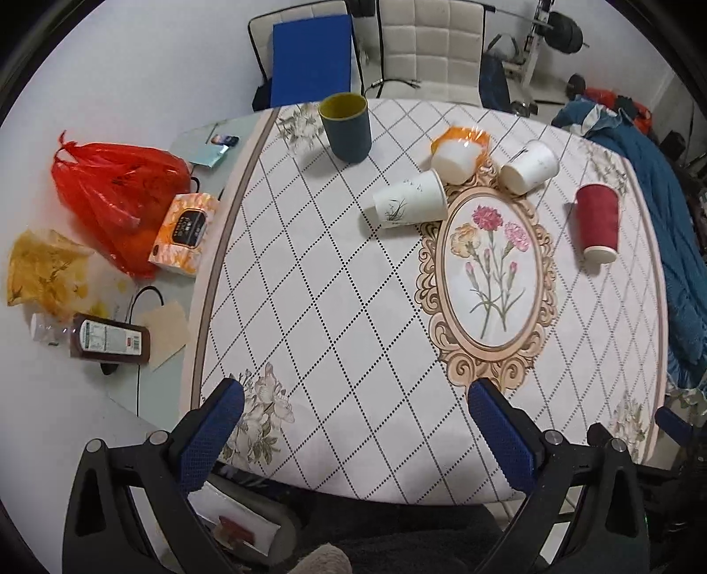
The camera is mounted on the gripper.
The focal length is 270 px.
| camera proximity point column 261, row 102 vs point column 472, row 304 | point column 472, row 304 |
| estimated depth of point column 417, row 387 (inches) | 12.7 |
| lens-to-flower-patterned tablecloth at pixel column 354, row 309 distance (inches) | 14.0 |
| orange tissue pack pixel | column 184, row 234 |
